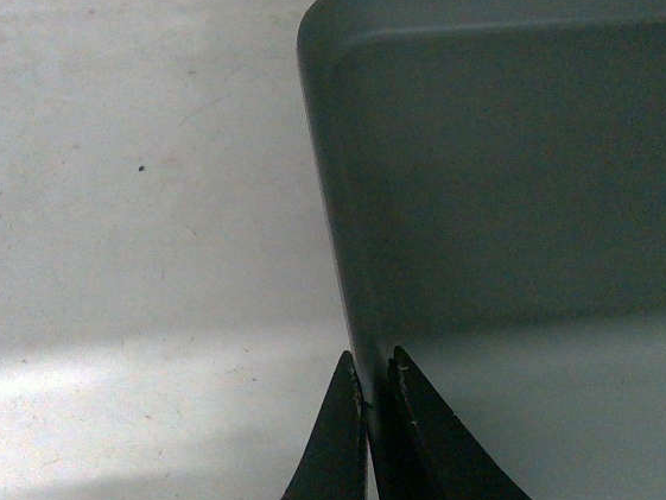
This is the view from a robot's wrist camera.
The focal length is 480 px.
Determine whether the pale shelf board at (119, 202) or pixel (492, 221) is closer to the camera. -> pixel (492, 221)
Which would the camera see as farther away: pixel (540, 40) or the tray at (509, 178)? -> pixel (540, 40)
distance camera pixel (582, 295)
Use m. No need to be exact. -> 0.12
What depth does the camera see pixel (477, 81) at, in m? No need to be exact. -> 0.15
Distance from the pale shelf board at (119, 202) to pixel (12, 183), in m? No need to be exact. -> 0.04
